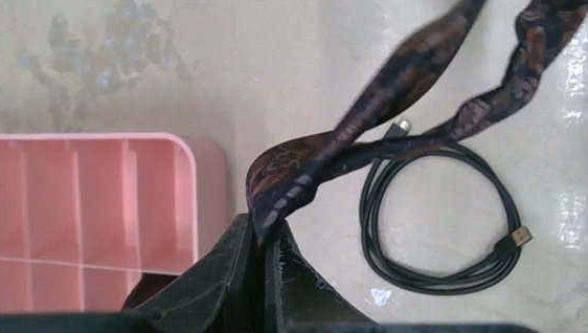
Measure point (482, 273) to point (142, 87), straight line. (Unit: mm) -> 353 mm.
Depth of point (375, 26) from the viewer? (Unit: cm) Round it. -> 38 cm.
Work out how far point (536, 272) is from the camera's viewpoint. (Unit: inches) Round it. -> 15 in.
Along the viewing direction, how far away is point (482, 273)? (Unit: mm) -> 374 mm.
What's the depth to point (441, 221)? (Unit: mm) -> 385 mm.
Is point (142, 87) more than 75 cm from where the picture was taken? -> No.
